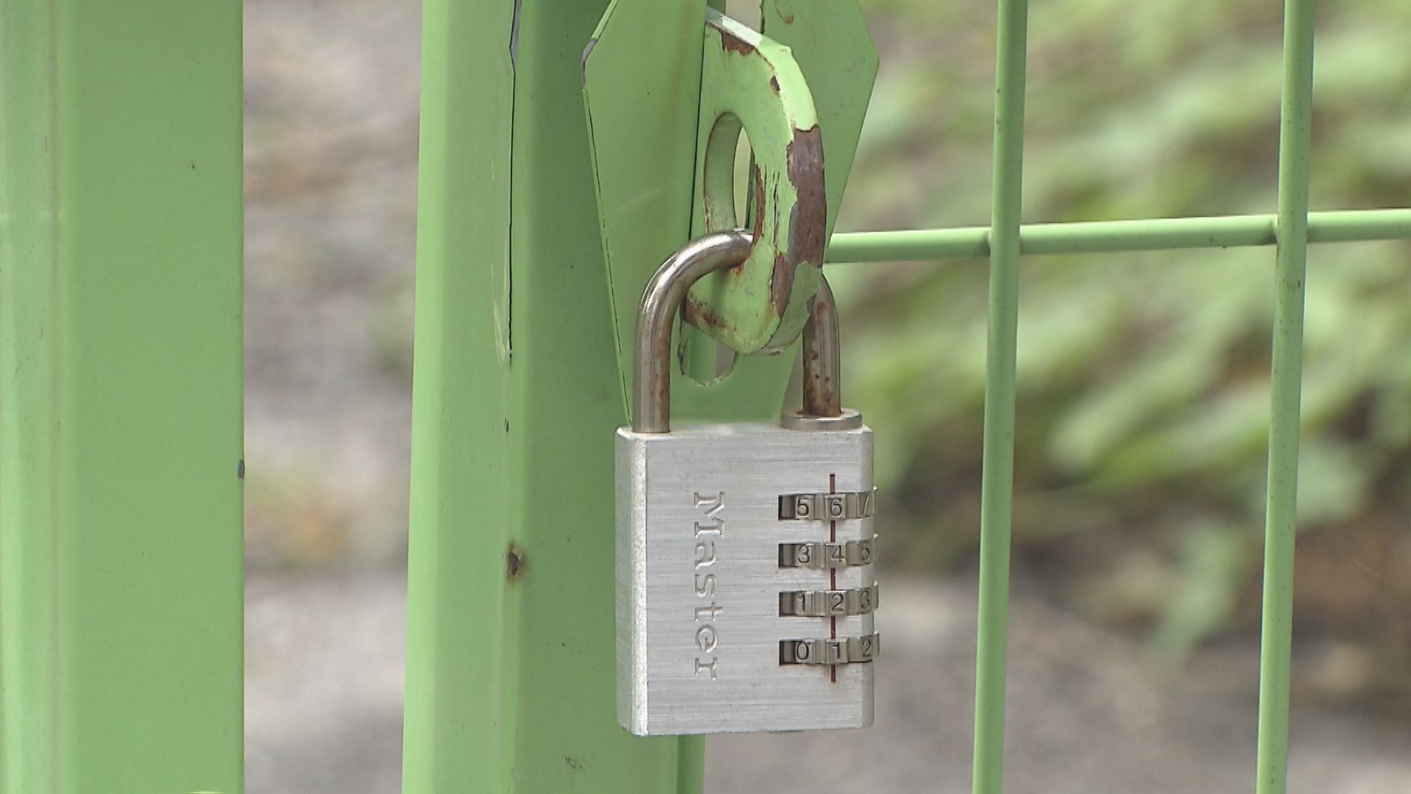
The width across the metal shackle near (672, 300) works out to 3 cm.
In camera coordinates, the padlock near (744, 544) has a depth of 41 cm.
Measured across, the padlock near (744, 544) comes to 4 cm.
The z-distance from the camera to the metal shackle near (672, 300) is 41 cm.
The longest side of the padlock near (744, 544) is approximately 8 cm.
